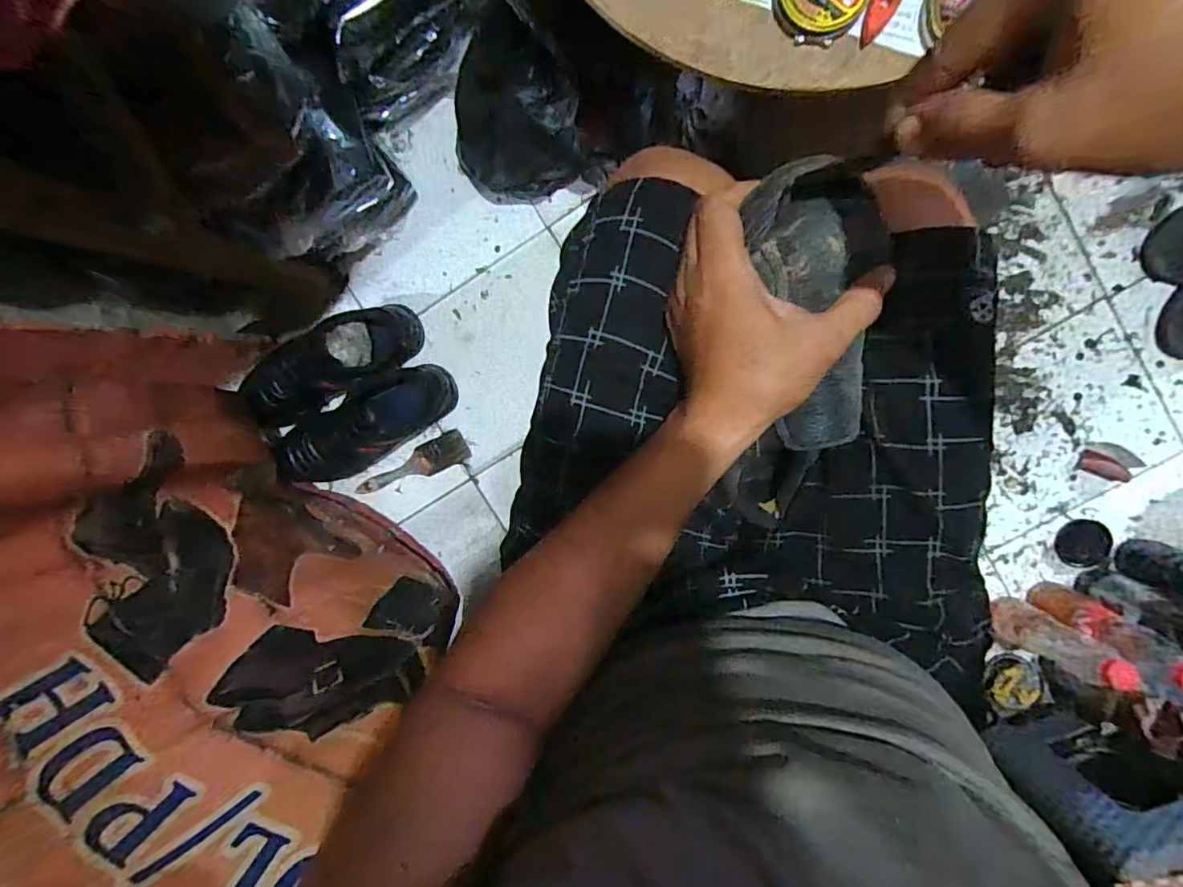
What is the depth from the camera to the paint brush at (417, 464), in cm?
87.1
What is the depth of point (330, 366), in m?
0.764
